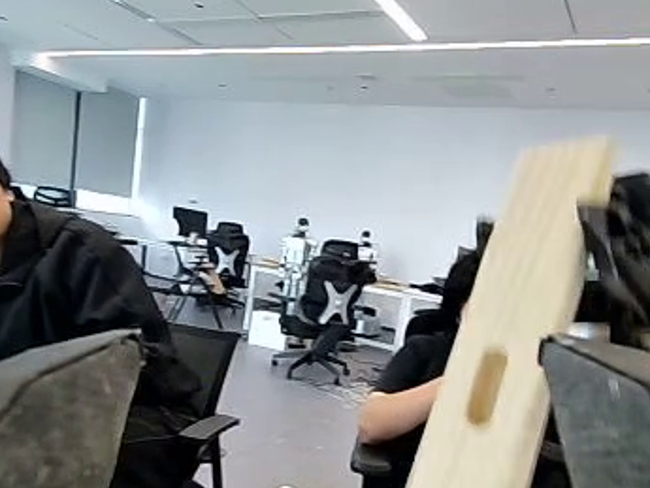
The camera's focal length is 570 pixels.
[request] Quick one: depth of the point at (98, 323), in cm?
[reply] 101.0
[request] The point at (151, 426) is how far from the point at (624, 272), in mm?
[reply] 971
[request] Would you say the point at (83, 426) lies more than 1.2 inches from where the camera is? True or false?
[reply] True.
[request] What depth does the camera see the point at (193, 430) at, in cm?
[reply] 109.4
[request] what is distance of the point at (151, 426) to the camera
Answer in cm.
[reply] 104.3
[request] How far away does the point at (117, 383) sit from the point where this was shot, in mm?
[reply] 85
